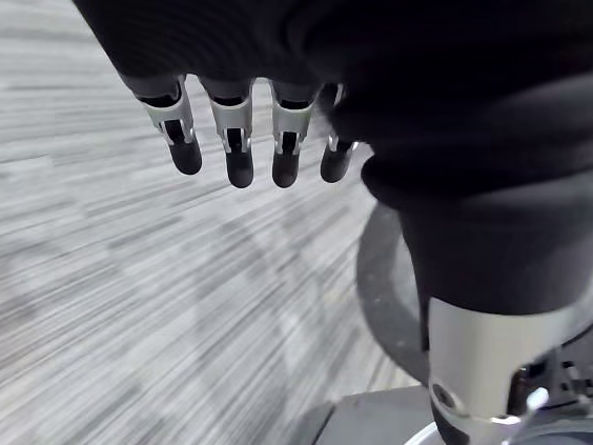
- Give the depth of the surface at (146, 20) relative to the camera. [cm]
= 6.3
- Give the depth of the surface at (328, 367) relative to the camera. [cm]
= 80.5
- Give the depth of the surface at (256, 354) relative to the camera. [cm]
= 67.3
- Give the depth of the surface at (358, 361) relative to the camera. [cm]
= 89.4
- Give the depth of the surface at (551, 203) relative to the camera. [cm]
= 4.8
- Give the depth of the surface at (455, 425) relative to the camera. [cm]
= 10.7
